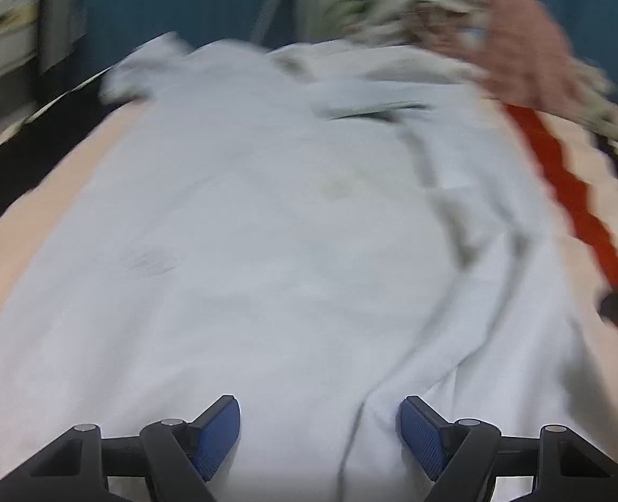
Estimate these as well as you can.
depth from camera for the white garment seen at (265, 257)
23.6 cm

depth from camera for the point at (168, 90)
43.3 cm

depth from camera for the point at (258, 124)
37.9 cm

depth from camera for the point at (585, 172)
45.2 cm

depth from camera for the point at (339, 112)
42.1 cm

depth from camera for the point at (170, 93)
42.7 cm

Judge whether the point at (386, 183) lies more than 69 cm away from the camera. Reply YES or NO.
NO

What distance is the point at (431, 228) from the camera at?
27.6 cm

